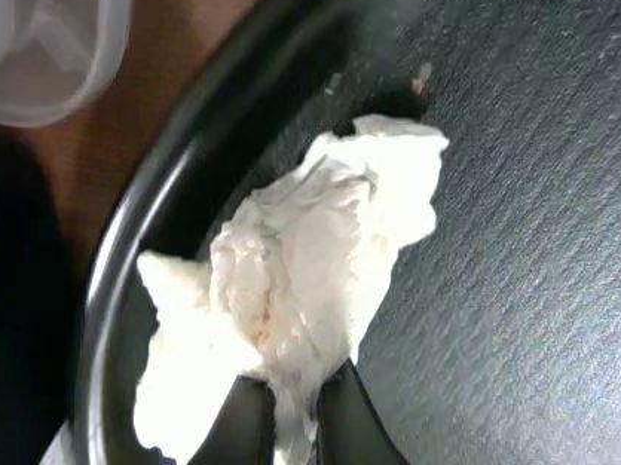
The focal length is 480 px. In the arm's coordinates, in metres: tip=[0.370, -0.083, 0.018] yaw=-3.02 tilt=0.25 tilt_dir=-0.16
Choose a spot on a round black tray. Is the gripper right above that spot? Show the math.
Round black tray: at (569, 229)
Where the gripper would land: (320, 306)
Error right in the image ≈ 0.050 m
Error up in the image ≈ 0.026 m
Image right, in the arm's axes = (cos(yaw), sin(yaw)) = (cos(-3.02), sin(-3.02)) = (-0.993, -0.121)
Image up, in the arm's axes = (-sin(yaw), cos(yaw)) = (0.121, -0.993)
Move = error right × image right + error up × image up = 0.050 × (-0.993, -0.121) + 0.026 × (0.121, -0.993) = (-0.047, -0.032) m
Target = tip + move = (0.370, -0.083) + (-0.047, -0.032) = (0.323, -0.115) m
Length of the move = √((-0.047)² + (-0.032)²) = 0.057 m
Lined up (within 0.02 m)? 0.057 ≥ 0.02, so no
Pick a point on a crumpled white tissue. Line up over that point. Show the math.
Crumpled white tissue: at (302, 265)
Where the gripper would land: (320, 306)
Error right in the image ≈ 0.001 m
Error up in the image ≈ 0.022 m
Image right, in the arm's axes = (cos(yaw), sin(yaw)) = (cos(-3.02), sin(-3.02)) = (-0.993, -0.121)
Image up, in the arm's axes = (-sin(yaw), cos(yaw)) = (0.121, -0.993)
Move = error right × image right + error up × image up = 0.001 × (-0.993, -0.121) + 0.022 × (0.121, -0.993) = (0.002, -0.022) m
Target = tip + move = (0.370, -0.083) + (0.002, -0.022) = (0.372, -0.105) m
Length of the move = √(0.002² + (-0.022)²) = 0.022 m
Lined up already (within 0.02 m)? 0.022 ≥ 0.02, so no
